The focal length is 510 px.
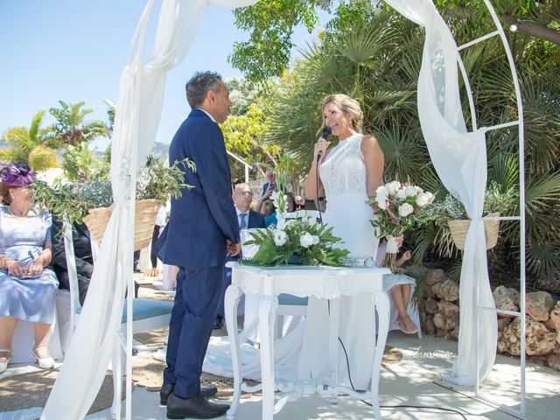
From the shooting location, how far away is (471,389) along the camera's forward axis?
395cm

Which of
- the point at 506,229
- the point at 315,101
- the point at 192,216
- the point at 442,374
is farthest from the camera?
the point at 315,101

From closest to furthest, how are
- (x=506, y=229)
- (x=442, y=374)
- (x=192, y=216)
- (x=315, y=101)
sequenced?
(x=192, y=216)
(x=442, y=374)
(x=506, y=229)
(x=315, y=101)

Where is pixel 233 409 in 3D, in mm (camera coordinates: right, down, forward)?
(-298, 1269, 3273)

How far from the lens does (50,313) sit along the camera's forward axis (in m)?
4.58

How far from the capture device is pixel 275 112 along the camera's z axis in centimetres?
748

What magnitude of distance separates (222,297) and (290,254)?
9.69 ft

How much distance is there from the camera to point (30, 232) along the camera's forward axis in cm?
482

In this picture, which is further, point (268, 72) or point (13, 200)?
point (268, 72)

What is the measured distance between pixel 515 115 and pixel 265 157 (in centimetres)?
2196

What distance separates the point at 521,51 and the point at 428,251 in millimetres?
2720

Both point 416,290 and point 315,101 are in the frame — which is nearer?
point 416,290

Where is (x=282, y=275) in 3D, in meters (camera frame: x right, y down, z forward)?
(0.01, 0.36, 2.86)

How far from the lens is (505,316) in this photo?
5.04 metres

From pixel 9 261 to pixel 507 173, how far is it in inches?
186

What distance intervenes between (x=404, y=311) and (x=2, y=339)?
12.6 ft

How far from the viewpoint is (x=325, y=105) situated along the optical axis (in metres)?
3.91

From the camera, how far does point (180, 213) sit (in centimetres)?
330

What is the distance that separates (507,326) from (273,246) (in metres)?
3.07

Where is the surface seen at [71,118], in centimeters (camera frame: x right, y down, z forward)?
(-1379, -604, 3394)

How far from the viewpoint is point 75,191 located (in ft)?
9.49

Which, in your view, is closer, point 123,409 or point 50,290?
point 123,409

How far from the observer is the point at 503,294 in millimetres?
5004
